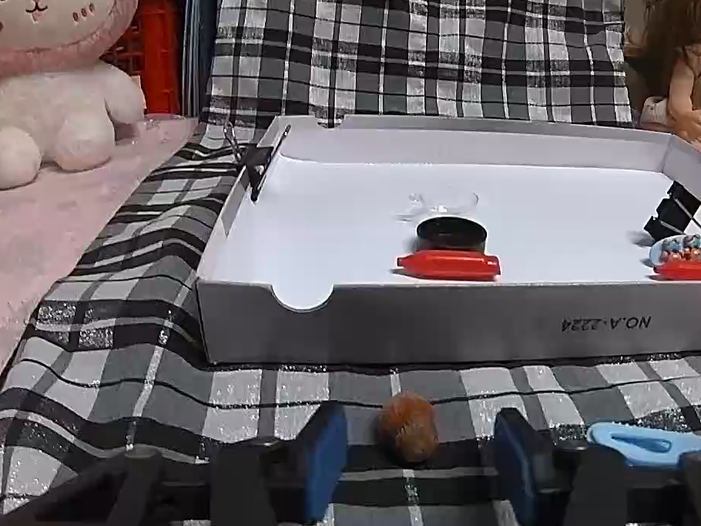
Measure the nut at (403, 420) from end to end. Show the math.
True span: about 2.3 cm
Endpoints: (400, 393), (410, 466)
Apparent span = sqrt((410 - 400)^2 + (466 - 393)^2) = 74 px
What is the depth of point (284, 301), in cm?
18.9
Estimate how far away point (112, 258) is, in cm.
25.4
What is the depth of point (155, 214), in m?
0.301
